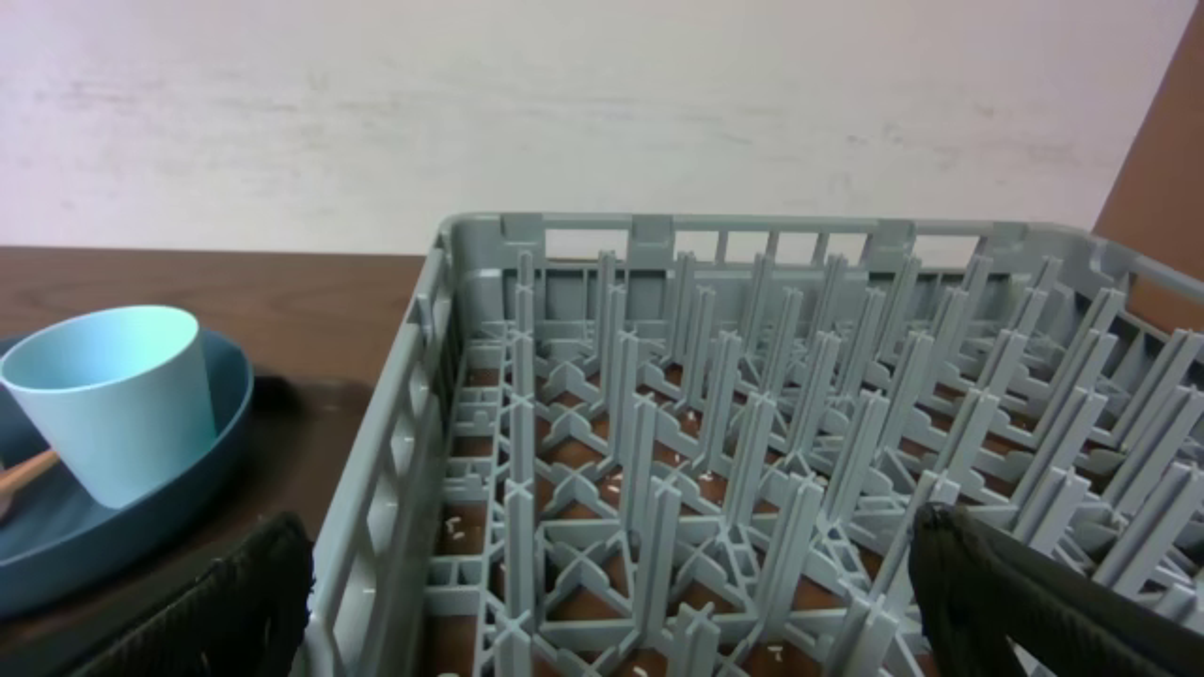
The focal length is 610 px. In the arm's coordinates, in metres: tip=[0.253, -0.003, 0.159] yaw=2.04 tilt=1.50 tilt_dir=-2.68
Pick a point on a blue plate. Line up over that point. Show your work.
Blue plate: pixel (72, 538)
Where the gripper would land: below the image
Offset right in the image ≈ -0.203 m
Offset up in the image ≈ 0.102 m
Image right, in the arm's axes = (cos(yaw), sin(yaw)) = (cos(2.04), sin(2.04)) = (-0.452, 0.892)
Image up, in the arm's axes = (-sin(yaw), cos(yaw)) = (-0.892, -0.452)
Move = offset right · image right + offset up · image up = -0.203 · (-0.452, 0.892) + 0.102 · (-0.892, -0.452) = (0.001, -0.227) m
Goal = tip + move = (0.253, -0.003) + (0.001, -0.227) = (0.254, -0.230) m
Distance to move = √(0.001² + (-0.227)²) = 0.227 m
Lined up before moving (within 0.02 m)? 0.227 ≥ 0.02, so no
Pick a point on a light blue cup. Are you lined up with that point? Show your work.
Light blue cup: pixel (95, 414)
Where the gripper would land: below the image
Offset right in the image ≈ -0.217 m
Offset up in the image ≈ 0.147 m
Image right, in the arm's axes = (cos(yaw), sin(yaw)) = (cos(2.04), sin(2.04)) = (-0.452, 0.892)
Image up, in the arm's axes = (-sin(yaw), cos(yaw)) = (-0.892, -0.452)
Move = offset right · image right + offset up · image up = -0.217 · (-0.452, 0.892) + 0.147 · (-0.892, -0.452) = (-0.033, -0.260) m
Goal = tip + move = (0.253, -0.003) + (-0.033, -0.260) = (0.220, -0.263) m
Distance to move = √((-0.033)² + (-0.260)²) = 0.262 m
Lined up (within 0.02 m)? 0.262 ≥ 0.02, so no
